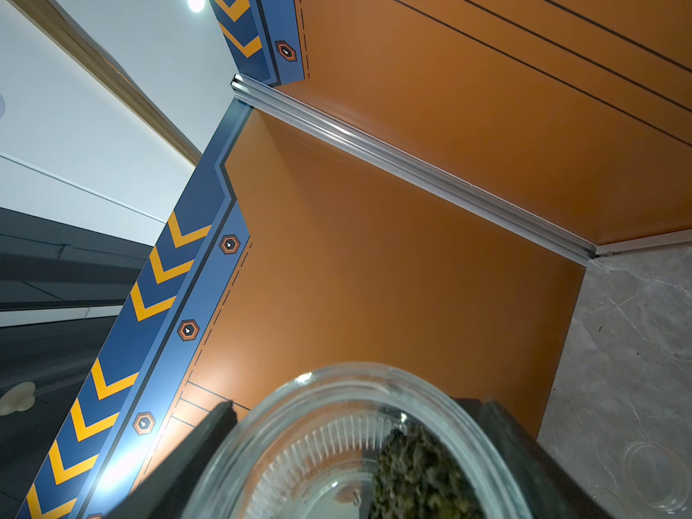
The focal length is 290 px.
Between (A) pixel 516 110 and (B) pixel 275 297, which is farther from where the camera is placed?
(B) pixel 275 297

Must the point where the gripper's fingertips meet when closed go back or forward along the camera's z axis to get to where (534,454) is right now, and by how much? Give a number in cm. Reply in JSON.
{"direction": "back", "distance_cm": 2.5}

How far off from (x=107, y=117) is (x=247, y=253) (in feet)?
5.147

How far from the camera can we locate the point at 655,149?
39.1 cm

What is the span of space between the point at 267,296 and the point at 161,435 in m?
0.342

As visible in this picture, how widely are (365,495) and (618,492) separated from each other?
0.587 m

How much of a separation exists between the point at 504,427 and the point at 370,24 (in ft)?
1.647

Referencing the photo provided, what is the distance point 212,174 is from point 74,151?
4.580 ft

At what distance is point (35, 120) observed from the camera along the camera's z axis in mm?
1318

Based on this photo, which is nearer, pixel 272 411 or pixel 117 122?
pixel 272 411

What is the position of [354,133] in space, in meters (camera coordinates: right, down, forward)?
(0.021, -0.284, 0.695)

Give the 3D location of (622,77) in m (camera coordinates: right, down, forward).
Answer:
(0.334, -0.205, 0.331)

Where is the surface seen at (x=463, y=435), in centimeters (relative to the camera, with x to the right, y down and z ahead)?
(3.6, 5.0, 8.7)

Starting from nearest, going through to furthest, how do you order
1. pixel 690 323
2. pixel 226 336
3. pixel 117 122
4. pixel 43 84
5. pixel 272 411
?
1. pixel 272 411
2. pixel 690 323
3. pixel 226 336
4. pixel 43 84
5. pixel 117 122

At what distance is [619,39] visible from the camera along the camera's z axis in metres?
0.298

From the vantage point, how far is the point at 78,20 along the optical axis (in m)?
1.272

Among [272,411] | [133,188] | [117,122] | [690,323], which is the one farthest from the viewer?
[133,188]

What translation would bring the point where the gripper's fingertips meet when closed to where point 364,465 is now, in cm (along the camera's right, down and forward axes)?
(0.2, 2.1, 1.0)

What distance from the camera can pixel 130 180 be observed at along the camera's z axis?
6.348 feet

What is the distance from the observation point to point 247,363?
66.2cm

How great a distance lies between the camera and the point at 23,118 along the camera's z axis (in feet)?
4.202

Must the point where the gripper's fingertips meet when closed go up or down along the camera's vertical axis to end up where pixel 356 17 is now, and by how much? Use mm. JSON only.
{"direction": "up", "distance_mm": 382}

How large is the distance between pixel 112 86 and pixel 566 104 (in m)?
1.997

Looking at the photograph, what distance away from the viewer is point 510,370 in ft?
2.207

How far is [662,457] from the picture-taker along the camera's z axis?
39.8cm

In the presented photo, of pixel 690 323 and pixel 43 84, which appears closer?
pixel 690 323

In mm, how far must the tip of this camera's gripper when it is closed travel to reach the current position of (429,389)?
25
